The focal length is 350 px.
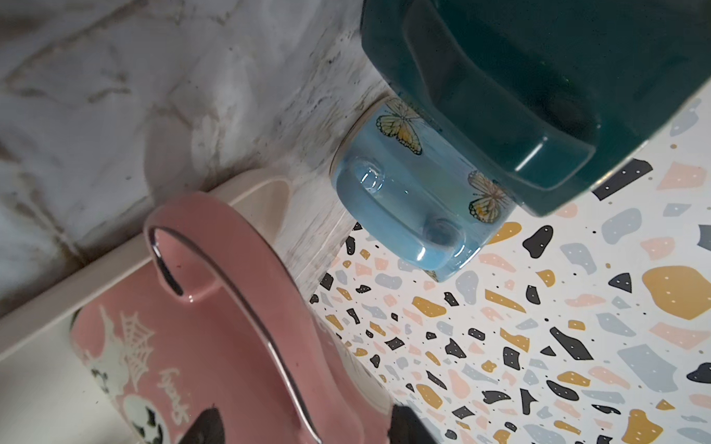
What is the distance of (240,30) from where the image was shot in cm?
10.8

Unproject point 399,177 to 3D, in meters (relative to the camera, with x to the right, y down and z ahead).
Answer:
(0.027, -0.027, 0.238)

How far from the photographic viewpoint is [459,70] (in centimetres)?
10.7

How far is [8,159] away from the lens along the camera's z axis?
0.237 feet

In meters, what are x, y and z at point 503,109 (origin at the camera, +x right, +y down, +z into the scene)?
(0.039, -0.028, 0.102)

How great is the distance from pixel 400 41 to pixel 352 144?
0.348 ft

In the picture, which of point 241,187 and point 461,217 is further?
point 461,217

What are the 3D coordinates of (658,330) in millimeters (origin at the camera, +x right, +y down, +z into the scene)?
(345, 117, 452)

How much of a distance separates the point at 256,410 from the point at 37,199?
0.09 metres

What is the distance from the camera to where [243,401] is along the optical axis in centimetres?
11.4

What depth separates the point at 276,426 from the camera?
11.3 cm

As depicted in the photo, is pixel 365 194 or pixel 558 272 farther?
pixel 558 272

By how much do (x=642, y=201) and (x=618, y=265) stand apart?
79mm

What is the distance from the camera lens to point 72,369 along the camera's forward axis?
14.6 cm

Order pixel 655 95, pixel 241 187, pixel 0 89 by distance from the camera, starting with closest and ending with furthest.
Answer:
1. pixel 0 89
2. pixel 655 95
3. pixel 241 187

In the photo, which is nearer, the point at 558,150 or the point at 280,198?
the point at 558,150

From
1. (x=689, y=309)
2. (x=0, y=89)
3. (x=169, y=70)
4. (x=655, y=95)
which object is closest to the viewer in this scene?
(x=0, y=89)

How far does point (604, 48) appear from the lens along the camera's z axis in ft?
0.39

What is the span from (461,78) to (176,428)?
0.464 ft

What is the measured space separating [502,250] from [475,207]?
31.0cm

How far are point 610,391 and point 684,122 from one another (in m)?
0.36

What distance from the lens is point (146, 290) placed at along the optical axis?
12.0 cm

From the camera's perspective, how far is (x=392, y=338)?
76.6 cm
